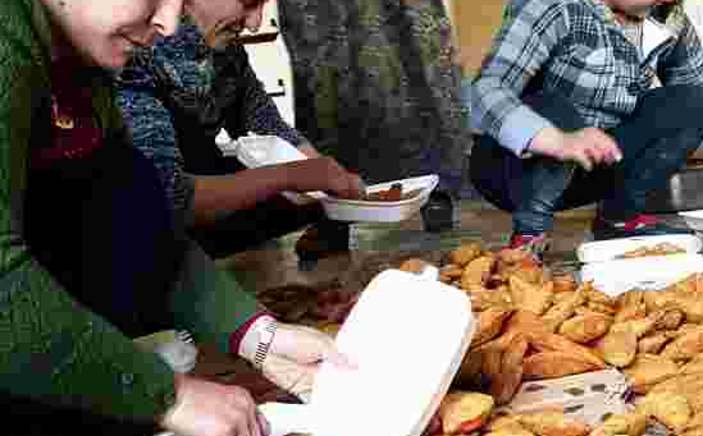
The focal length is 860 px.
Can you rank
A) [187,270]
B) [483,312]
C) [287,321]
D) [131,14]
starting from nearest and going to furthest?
[131,14], [187,270], [483,312], [287,321]

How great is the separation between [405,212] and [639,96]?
718mm

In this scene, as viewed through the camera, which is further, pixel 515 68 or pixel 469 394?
pixel 515 68

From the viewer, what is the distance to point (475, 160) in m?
2.30

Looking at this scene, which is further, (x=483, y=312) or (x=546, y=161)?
(x=546, y=161)

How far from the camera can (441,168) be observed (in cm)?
296

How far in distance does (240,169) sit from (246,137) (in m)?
0.10

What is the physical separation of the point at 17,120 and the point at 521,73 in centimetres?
150

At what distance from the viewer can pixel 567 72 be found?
2102 mm

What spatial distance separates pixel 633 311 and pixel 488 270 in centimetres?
44

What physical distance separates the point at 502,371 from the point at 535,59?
109 centimetres

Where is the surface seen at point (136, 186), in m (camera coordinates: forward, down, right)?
(1.13, -0.04, -0.28)

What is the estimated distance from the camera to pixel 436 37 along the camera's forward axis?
2864mm

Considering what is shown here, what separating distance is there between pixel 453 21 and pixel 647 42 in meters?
1.95

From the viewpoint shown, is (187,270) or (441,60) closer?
(187,270)

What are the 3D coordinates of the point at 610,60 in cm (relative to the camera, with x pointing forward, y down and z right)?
(208, -39, 63)

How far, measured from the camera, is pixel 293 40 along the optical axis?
9.12 feet

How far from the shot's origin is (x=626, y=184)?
2.20 m

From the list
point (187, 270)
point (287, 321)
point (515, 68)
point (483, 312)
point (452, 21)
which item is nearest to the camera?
point (187, 270)

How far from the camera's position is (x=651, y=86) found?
2250 mm

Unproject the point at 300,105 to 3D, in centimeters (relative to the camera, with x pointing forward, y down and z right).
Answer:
(281, -37, -17)

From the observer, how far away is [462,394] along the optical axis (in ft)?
3.41

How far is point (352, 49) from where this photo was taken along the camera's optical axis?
2803mm
